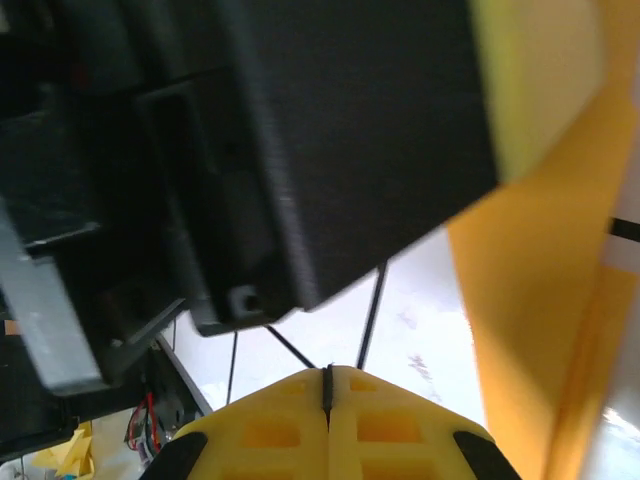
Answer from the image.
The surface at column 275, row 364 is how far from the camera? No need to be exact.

Approx. 21 cm

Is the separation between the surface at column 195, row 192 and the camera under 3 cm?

No

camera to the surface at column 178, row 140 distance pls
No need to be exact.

Approx. 6 cm

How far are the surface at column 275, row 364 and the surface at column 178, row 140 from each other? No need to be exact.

Approx. 17 cm

